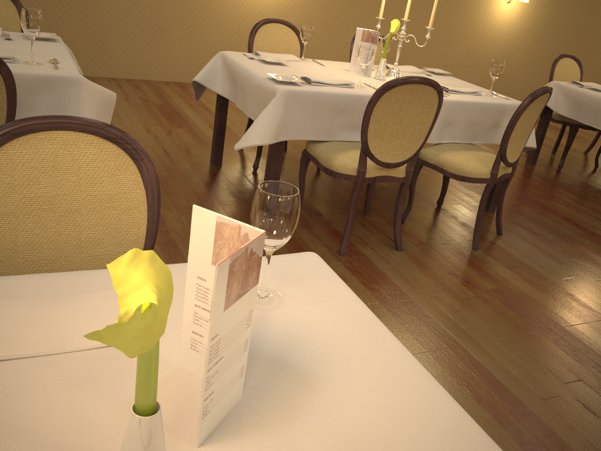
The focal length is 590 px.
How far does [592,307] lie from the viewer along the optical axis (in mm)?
2965

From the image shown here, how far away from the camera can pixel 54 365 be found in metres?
0.87

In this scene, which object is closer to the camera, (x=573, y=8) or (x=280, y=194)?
(x=280, y=194)

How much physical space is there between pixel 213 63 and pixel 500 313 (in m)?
2.22

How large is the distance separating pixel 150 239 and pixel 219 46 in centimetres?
510

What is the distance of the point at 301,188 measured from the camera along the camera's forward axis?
330cm

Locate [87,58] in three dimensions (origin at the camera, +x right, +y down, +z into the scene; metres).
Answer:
(-2.06, -1.61, 5.66)

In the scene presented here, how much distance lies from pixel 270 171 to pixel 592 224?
7.98ft

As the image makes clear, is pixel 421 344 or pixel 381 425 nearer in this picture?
pixel 381 425

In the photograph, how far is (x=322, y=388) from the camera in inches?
36.2

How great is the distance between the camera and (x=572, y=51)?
27.2ft

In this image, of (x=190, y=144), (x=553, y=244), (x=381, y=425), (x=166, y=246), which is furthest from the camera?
(x=190, y=144)

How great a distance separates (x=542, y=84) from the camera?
8.34 m

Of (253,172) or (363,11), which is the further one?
(363,11)

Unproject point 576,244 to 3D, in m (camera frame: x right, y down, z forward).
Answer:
(1.75, 0.12, 3.72)

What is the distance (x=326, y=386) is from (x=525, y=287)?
7.87 ft

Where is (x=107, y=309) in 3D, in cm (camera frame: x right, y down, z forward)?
(-32, 14, 99)

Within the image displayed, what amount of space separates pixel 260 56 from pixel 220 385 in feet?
10.2

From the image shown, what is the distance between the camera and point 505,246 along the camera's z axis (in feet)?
11.5

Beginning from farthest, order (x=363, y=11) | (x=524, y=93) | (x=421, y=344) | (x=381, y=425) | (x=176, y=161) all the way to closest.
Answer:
(x=524, y=93), (x=363, y=11), (x=176, y=161), (x=421, y=344), (x=381, y=425)

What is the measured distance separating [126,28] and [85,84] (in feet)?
11.5

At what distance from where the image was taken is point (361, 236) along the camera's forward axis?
10.8 feet

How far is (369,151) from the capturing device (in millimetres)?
2849
